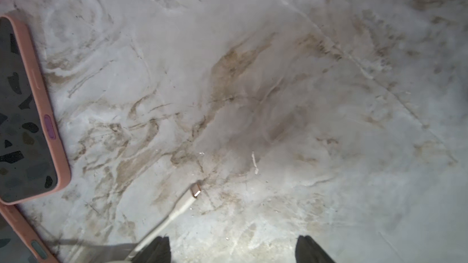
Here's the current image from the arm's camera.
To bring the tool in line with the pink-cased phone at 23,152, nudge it left.
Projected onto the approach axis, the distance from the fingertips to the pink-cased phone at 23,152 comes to 3.3 in.
